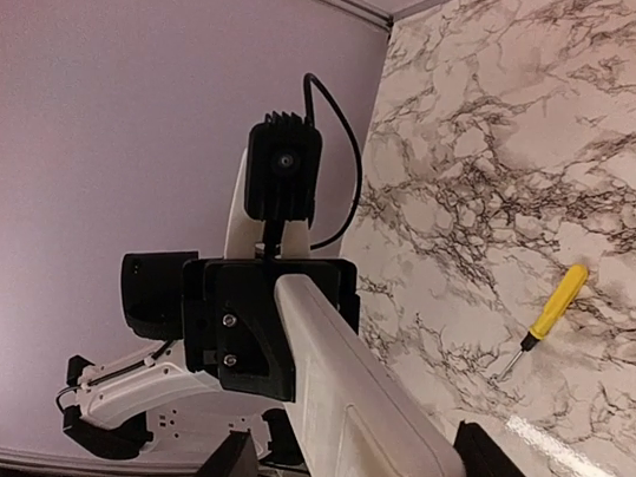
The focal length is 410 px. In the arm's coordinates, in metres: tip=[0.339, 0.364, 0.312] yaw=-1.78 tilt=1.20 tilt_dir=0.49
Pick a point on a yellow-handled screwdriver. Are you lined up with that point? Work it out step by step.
Yellow-handled screwdriver: pixel (574, 280)
Spot straight below the gripper: (354, 446)
Offset right in the picture ≈ -0.080 m (measured in the arm's xy plane; from this camera angle, the point appears right of the landing spot)
Offset up in the picture ≈ 0.091 m
Picture right, in the arm's axes = (cos(yaw), sin(yaw)) = (cos(-1.78), sin(-1.78)) = (-0.208, -0.978)
Picture up, in the arm's axes = (-sin(yaw), cos(yaw)) = (0.978, -0.208)
Move = offset right × picture right + offset up × picture up = -0.080 × (-0.208, -0.978) + 0.091 × (0.978, -0.208) = (0.106, 0.059) m
New position = tip + move = (0.339, 0.364) + (0.106, 0.059) = (0.445, 0.423) m
Distance to move = √(0.106² + 0.059²) = 0.121 m
Lined up (within 0.02 m)? 0.121 ≥ 0.02, so no
